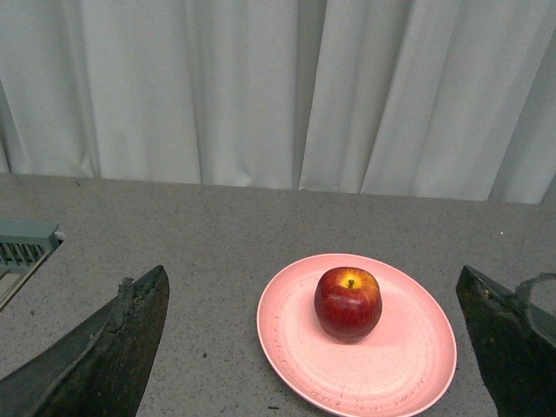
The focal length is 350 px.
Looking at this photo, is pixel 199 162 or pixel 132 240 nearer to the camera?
pixel 132 240

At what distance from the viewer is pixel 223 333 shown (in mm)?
409

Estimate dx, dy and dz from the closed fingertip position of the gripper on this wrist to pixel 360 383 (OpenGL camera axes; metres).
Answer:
(0.076, -0.159, -0.258)

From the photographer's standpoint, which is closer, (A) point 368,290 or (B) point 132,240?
(A) point 368,290

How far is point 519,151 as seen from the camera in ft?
2.184

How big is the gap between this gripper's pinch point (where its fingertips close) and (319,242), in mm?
468

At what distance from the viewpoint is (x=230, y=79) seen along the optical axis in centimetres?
59.5

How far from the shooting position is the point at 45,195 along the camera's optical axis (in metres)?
0.650

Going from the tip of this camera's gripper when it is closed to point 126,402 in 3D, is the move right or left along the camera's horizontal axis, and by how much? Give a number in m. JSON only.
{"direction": "left", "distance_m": 0.044}

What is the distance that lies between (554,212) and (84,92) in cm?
93.5

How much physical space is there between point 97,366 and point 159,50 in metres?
0.606

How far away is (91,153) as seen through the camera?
70.2 cm

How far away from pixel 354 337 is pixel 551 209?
0.587m

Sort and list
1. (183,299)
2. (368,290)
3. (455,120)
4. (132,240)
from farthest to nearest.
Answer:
(455,120), (132,240), (183,299), (368,290)

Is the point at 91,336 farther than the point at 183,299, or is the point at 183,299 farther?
the point at 183,299

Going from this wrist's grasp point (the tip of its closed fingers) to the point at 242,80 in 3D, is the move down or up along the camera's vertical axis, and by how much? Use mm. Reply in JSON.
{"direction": "up", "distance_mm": 247}

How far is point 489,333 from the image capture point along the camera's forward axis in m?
0.085

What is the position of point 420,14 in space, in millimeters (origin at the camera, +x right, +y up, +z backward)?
(217, 301, -519)

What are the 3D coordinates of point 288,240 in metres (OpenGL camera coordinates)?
(0.019, -0.043, -0.566)

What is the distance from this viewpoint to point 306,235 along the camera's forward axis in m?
0.577

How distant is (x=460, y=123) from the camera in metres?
0.623

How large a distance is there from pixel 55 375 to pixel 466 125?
70.8 centimetres

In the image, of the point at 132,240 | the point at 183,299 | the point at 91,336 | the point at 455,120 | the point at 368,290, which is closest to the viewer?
the point at 91,336

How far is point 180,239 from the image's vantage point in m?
0.556

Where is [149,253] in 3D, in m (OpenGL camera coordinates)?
(-0.193, -0.060, -0.525)

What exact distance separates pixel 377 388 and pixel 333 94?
0.449 metres

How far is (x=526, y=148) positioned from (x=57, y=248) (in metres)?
0.844
